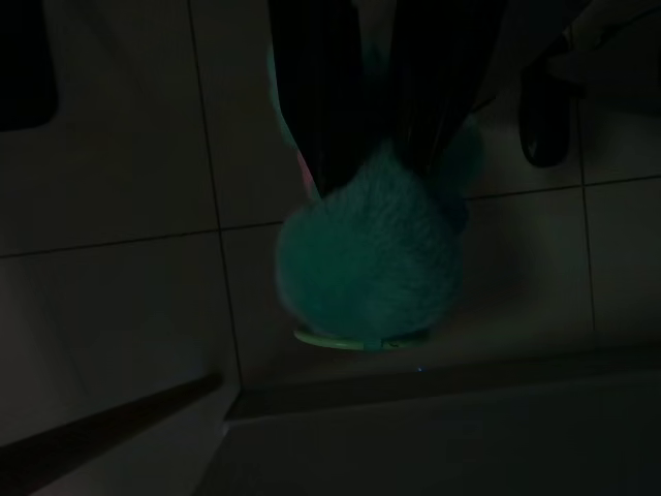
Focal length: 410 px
(1) What's the depth of the spot at (157, 417) in this frame? (in centimeters) Answer in JSON.
Solution: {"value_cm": 50.8}
(2) What distance is there between the spot at (215, 98) and the spot at (229, 320)? (in centimeters) Answer in JSON.
Solution: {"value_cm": 35.7}
(3) How far away from the viewer does the spot at (244, 254) sit? (in centimeters) Answer in JSON.
Solution: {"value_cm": 67.1}
(4) Taking depth into account, what's the distance between the spot at (244, 254) and the spot at (199, 370)? (in centimeters) Answer in JSON.
Solution: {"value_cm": 21.2}
(5) What's the distance from my viewpoint to the spot at (215, 98)? (in centimeters) Answer in JSON.
Solution: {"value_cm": 64.0}
(6) What depth would a depth sensor at the camera report for the spot at (199, 370)? (in centimeters) Answer in JSON.
Solution: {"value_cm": 69.1}
(7) Please verify whether the lens is less than 120 cm from the spot at (569, 228). Answer in JSON.
Solution: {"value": true}
(8) The spot at (157, 417) to the spot at (569, 228), how far? (in centimeters) Answer in JSON.
Solution: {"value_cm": 67.3}
